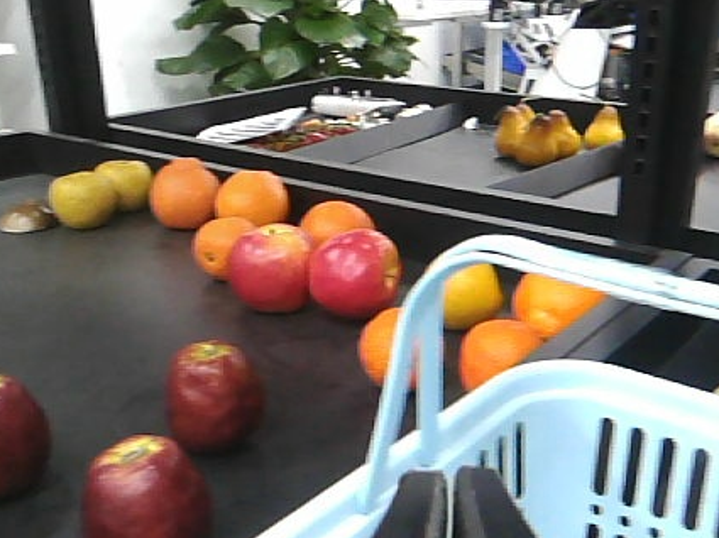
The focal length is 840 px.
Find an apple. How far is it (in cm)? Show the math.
Location: (146, 508)
Edge pixels: (82, 511), (212, 511)
Span in pixels = 212 - 82 = 130 px
Actual span ≈ 7.2 cm
Depth = focal length × actual span / span in pixels = 840 × 7.2 / 130 = 46.5 cm
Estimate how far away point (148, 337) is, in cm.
83.6
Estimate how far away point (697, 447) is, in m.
0.409
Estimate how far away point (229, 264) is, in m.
0.875
